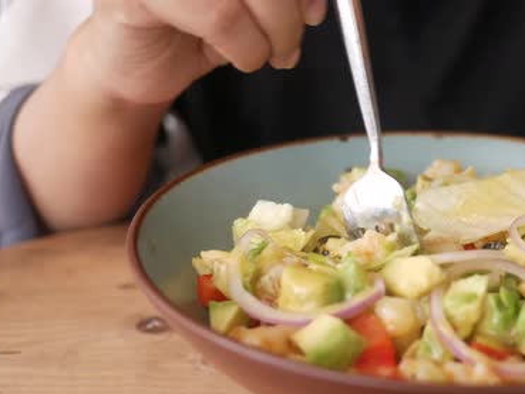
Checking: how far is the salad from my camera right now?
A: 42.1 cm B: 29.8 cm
A

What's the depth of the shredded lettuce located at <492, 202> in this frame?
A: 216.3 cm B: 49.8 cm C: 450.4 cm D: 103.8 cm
B

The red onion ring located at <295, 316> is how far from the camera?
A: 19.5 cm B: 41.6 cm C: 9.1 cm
B

